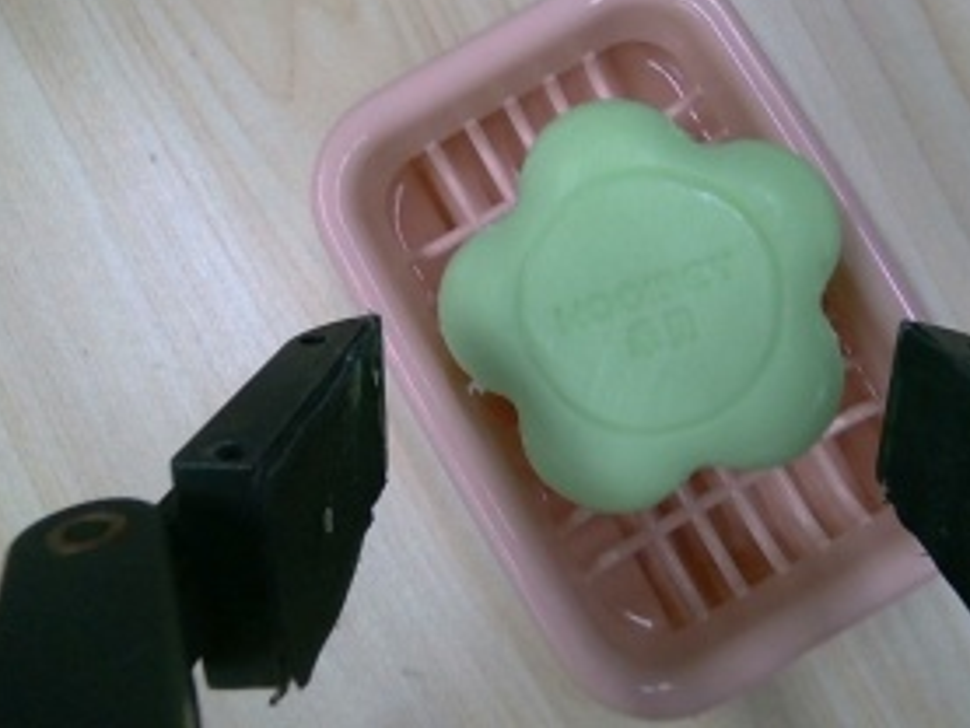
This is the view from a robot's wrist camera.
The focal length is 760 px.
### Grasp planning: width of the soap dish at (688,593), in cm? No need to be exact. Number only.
8

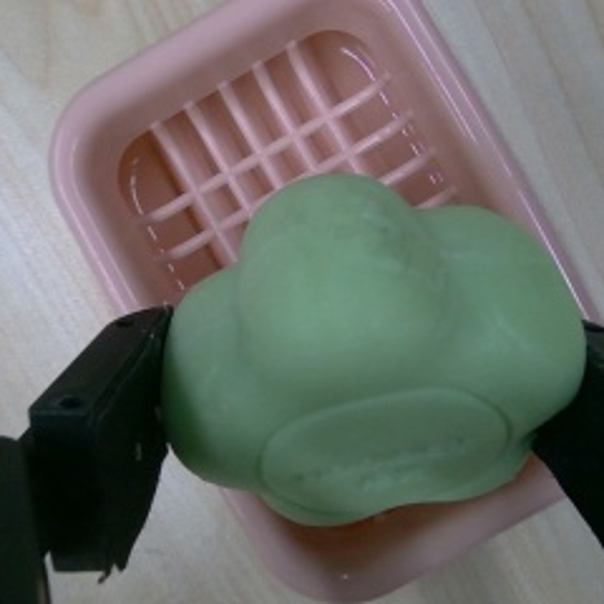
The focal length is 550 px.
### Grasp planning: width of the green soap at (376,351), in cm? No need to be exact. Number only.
6

